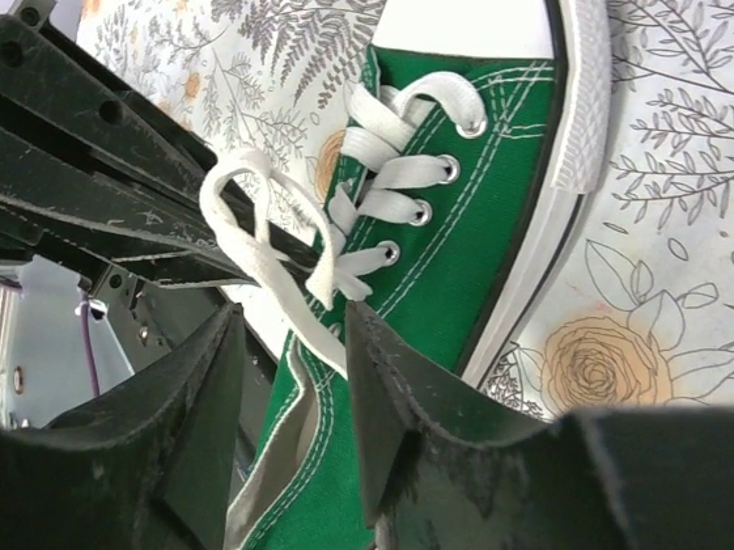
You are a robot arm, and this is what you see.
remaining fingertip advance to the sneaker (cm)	5.6
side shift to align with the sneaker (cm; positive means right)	+5.7
